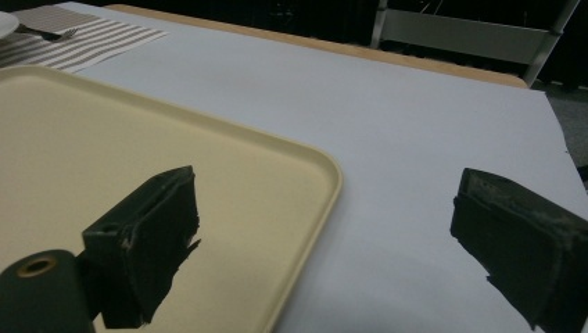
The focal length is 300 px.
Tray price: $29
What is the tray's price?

$29

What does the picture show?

A gripper's two dark fingers reach over a white-covered table with a cream tray on it and a striped cloth in the far corner.

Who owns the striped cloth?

Can't tell from the photo.

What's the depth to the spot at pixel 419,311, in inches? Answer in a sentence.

The camera is separated from the spot at pixel 419,311 by 6.0 inches.

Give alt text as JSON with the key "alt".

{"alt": "Dark gripper fingers above a table with a cream tray and a striped cloth"}

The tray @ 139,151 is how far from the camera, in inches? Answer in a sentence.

Measured from the camera, the tray @ 139,151 is 9.4 inches away.

